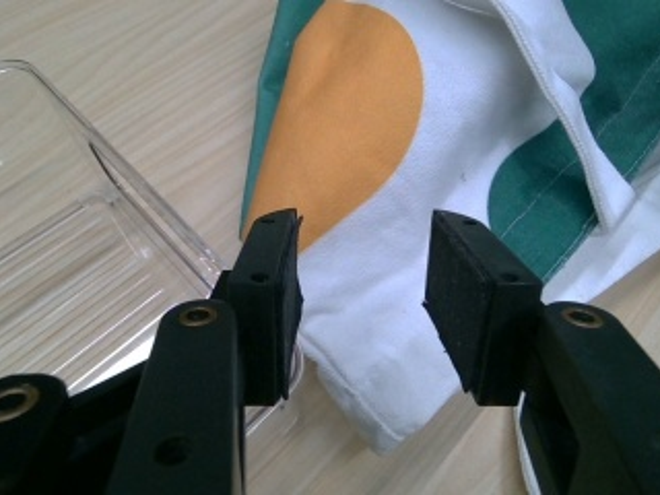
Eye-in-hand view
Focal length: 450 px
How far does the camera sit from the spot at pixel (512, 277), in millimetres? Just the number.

81

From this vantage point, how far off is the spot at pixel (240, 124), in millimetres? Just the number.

250

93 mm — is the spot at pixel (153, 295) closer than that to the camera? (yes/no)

No.

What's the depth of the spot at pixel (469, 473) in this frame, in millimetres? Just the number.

168

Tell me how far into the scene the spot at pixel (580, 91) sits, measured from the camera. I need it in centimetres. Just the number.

19.6

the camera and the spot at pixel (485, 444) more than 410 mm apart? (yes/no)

No.

